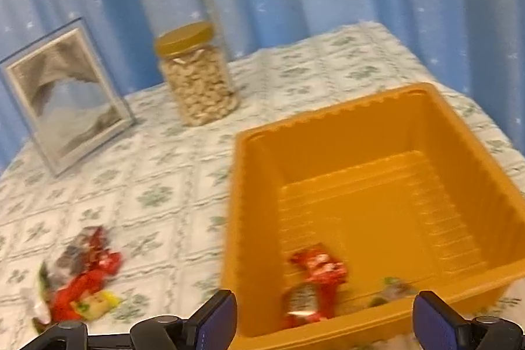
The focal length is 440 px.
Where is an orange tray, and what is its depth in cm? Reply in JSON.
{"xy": [385, 177], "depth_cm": 44.1}
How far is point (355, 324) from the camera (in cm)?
23.8
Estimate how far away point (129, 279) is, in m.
0.410
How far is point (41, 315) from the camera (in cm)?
35.6
